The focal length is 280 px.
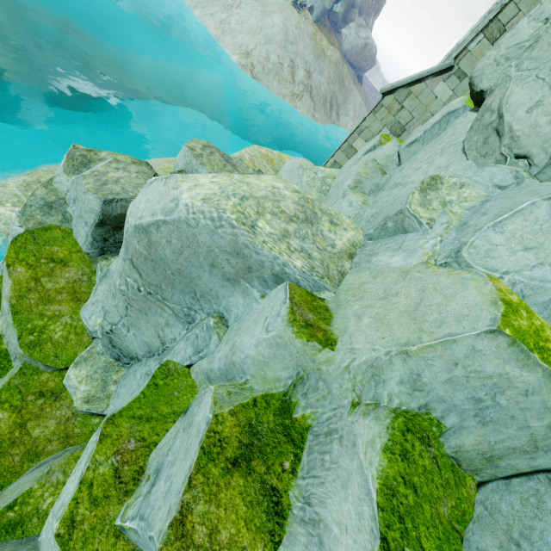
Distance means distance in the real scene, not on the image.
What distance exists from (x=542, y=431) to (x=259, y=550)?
2.20 metres

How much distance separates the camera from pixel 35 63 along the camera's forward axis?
66.5 feet

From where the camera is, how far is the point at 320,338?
264 centimetres

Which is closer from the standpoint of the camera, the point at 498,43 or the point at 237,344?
the point at 237,344

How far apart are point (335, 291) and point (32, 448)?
611 cm

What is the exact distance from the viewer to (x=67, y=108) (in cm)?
1836

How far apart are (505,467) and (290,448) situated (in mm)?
1714

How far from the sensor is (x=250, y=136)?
94.9ft

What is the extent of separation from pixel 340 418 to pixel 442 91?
36.1 feet

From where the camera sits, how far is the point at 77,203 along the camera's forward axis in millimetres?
6984

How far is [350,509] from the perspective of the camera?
1.90 meters

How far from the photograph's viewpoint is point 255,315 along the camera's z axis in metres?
3.29

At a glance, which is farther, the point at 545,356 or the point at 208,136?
the point at 208,136

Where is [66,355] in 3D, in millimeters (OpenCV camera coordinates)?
(-4233, 1615, 5586)

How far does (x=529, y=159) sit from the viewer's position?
3.65 meters

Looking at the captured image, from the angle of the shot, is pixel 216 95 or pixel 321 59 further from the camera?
pixel 321 59

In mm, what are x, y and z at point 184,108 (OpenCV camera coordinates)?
(-6903, -12726, 20938)

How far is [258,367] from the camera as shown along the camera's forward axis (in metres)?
2.84

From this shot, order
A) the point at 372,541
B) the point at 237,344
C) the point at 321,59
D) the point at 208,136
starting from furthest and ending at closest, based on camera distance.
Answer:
the point at 321,59
the point at 208,136
the point at 237,344
the point at 372,541

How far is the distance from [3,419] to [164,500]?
4.87 meters

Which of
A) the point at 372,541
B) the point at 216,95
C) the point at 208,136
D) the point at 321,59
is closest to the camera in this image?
the point at 372,541

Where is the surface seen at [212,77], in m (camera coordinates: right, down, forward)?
(-6.40, -20.07, 27.86)

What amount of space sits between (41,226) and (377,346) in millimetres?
7940
